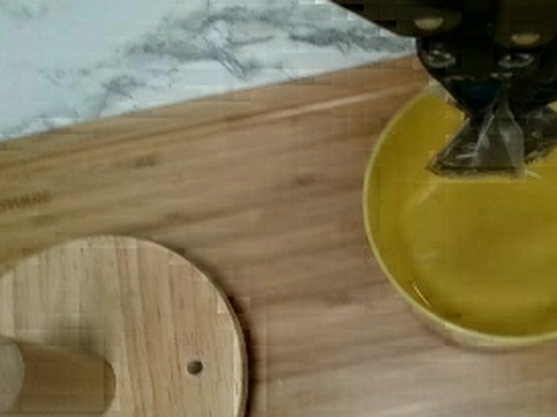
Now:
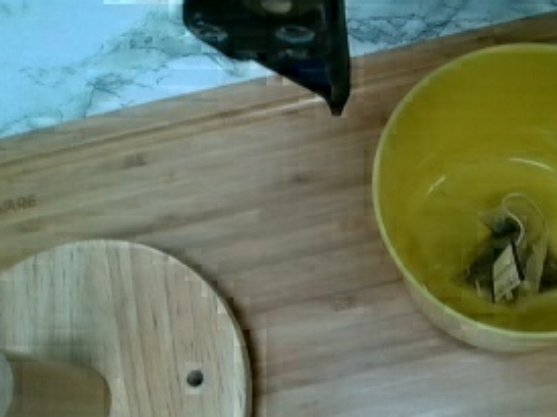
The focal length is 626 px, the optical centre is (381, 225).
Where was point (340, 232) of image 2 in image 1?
[337, 233]
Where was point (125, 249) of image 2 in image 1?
[132, 245]
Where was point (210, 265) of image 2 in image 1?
[213, 261]
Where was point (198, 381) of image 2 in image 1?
[197, 369]
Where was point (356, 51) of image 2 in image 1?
[361, 58]
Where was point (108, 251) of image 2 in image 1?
[116, 247]
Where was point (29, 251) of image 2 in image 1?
[43, 244]
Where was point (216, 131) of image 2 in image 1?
[222, 133]
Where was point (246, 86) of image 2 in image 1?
[253, 92]
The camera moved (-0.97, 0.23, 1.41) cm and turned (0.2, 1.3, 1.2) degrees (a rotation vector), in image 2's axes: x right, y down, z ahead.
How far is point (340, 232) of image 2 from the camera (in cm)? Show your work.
Same point in image 1: (337, 233)
Lens distortion: small
Without the rotation = (337, 233) rotated by (-0.2, -1.3, -1.2) degrees = (323, 236)
Parallax in x = 323 - 340 = -17 px
Pixels from centre = 323 - 381 = -58 px
Depth = (focal length * move right - pixels from centre * move ahead) / parallax = (626 * (-0.97) - (-58) * 1.41) / (-17) = (-607.22 - (-81.78)) / (-17) = -525.44 / (-17) = 30.9 cm
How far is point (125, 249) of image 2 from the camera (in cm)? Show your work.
Same point in image 1: (132, 245)
Lens distortion: small
Without the rotation = (132, 245) rotated by (-0.2, -1.3, -1.2) degrees = (116, 253)
Parallax in x = 116 - 125 = -9 px, too small to triangulate
Depth: about 28.4 cm
